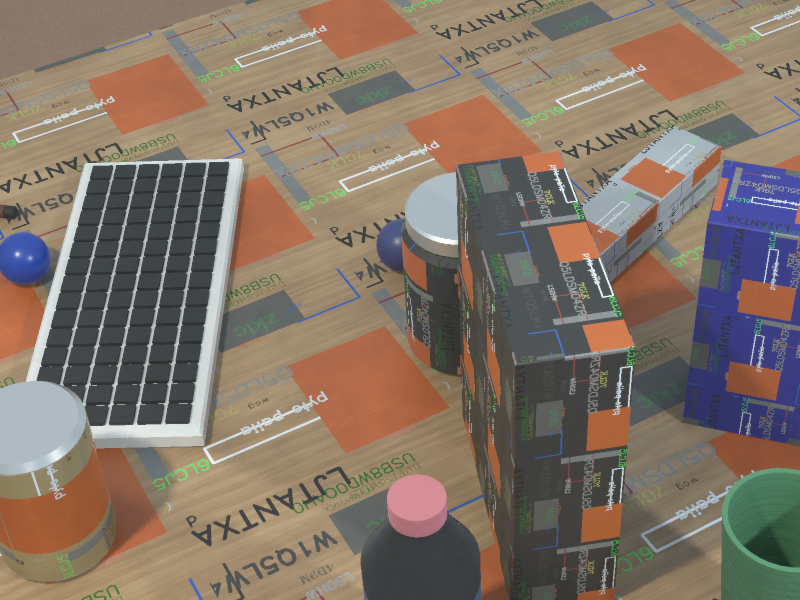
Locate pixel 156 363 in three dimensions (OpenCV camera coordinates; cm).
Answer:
(-17.0, 4.4, 103.3)

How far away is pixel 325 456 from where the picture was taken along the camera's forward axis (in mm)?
982

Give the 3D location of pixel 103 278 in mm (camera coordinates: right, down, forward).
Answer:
(-220, -16, 1097)

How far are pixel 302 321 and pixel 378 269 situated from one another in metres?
0.08

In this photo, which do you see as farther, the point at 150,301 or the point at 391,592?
the point at 150,301

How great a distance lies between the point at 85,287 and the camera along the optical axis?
43.13 inches

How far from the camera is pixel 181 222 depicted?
45.02 inches

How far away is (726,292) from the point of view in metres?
0.90

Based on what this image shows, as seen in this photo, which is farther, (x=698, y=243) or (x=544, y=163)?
(x=698, y=243)

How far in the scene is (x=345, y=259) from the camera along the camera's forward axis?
3.694 feet

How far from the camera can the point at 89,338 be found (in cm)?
105.1

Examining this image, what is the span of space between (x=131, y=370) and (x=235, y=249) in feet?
0.51

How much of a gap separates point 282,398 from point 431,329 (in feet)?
0.38

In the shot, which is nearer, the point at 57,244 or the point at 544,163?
the point at 544,163

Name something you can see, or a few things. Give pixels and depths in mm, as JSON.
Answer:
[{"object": "keyboard", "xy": [142, 298], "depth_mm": 1079}, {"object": "box", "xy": [542, 377], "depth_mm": 745}]

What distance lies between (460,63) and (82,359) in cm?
46.4

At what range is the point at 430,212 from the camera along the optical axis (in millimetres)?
968

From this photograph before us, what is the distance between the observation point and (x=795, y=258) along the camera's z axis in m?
0.87
